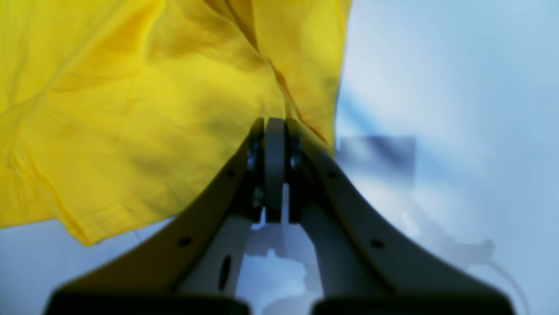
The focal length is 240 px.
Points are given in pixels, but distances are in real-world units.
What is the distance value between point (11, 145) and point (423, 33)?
28.4 centimetres

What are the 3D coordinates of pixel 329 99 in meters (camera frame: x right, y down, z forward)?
(0.029, -0.034, 0.139)

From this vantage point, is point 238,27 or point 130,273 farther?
point 238,27

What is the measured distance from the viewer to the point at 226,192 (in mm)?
75

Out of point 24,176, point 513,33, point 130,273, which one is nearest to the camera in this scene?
point 130,273

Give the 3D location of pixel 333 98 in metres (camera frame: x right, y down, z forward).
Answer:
(0.031, -0.035, 0.140)

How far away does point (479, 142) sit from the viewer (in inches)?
5.30

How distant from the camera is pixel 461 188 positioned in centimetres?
14.0

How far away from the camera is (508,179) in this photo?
0.136 meters

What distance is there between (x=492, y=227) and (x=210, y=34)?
201 mm

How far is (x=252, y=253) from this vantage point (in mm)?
169

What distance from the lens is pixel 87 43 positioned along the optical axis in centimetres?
14.9

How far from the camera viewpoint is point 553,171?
131mm

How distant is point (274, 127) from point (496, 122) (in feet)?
0.414

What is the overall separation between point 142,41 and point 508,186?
9.18 inches

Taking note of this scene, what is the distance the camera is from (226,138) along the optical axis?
5.69 inches

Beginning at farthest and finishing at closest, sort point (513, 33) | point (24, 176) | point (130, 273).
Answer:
point (24, 176)
point (513, 33)
point (130, 273)

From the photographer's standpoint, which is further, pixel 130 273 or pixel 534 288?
pixel 534 288

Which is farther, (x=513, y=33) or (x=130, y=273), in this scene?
(x=513, y=33)

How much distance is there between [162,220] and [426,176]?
17.1 cm

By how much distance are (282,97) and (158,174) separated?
0.095 metres

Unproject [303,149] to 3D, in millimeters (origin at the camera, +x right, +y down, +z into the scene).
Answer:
(9, -3, 95)

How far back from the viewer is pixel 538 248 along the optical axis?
0.139m
